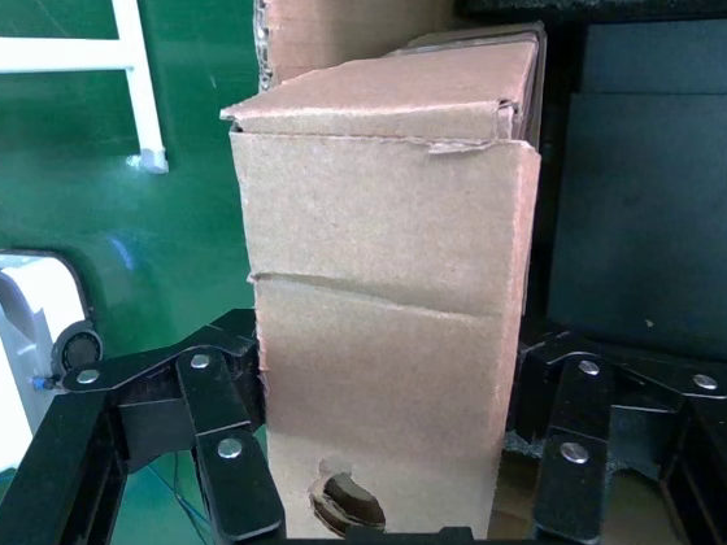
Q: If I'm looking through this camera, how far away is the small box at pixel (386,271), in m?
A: ~0.12 m
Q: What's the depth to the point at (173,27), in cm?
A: ~117 cm
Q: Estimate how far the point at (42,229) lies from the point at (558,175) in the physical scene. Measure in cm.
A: ~175 cm
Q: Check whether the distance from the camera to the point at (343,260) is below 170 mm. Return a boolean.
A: True
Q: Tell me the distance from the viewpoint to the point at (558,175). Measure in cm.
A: ~38 cm
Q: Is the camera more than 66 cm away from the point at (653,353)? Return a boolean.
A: False
